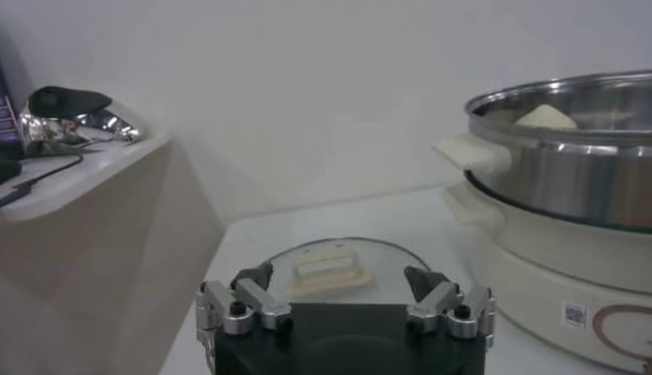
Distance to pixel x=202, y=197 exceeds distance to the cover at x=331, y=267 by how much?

Approximately 0.276m

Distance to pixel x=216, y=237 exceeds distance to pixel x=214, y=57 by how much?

Approximately 0.137m

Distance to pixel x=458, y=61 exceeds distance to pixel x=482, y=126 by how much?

Approximately 0.293m

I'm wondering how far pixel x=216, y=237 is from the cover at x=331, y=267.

Approximately 0.397m

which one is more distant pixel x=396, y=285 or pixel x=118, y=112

Pixel x=118, y=112

